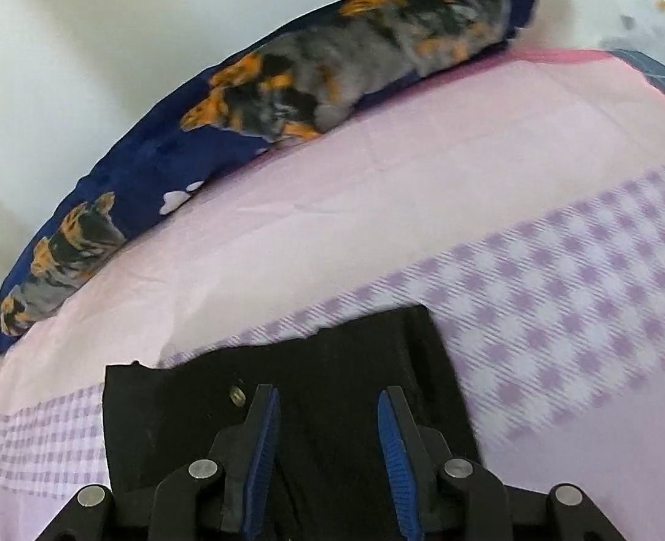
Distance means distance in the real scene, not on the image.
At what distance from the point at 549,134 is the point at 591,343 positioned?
0.207 m

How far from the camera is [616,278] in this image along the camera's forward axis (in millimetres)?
194

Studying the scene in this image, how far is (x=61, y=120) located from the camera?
46.8 centimetres

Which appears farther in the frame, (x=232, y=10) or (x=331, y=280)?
(x=232, y=10)

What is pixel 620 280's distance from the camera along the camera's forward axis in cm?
19.2

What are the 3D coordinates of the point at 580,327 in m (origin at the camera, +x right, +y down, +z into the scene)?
(0.148, 0.031, 0.189)

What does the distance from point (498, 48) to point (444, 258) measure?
34.3 cm

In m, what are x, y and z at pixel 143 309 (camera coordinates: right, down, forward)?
(-0.215, 0.042, 0.393)

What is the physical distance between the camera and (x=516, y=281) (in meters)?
0.227

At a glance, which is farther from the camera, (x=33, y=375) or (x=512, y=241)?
(x=33, y=375)

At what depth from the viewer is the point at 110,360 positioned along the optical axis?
0.371 metres

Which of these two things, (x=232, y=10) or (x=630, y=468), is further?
(x=232, y=10)

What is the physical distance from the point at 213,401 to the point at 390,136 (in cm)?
30.8

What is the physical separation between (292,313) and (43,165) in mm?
576

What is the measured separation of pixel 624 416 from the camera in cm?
14.8

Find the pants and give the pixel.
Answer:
[329,375]

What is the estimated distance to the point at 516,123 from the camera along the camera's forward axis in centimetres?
31.8

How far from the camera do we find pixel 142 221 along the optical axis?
0.473 metres
